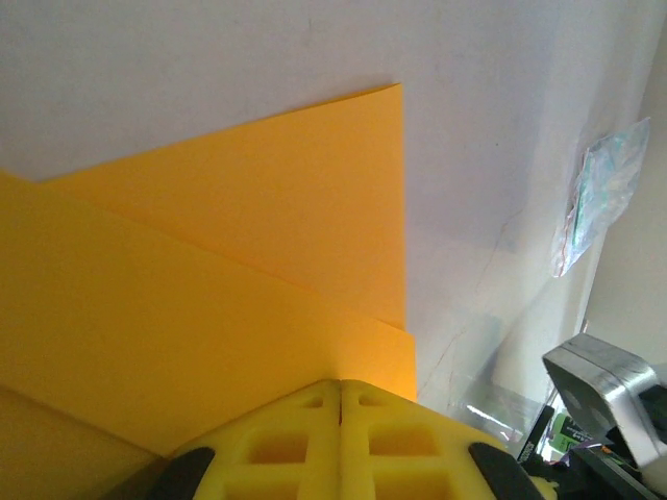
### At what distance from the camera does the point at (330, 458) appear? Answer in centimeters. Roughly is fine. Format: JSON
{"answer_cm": 6}

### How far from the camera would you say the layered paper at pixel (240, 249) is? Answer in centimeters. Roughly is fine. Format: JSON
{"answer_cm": 6}

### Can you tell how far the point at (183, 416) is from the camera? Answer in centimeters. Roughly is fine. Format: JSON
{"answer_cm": 6}

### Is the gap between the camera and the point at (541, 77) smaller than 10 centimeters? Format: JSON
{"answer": false}

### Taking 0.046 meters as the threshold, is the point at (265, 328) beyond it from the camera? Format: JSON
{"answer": true}

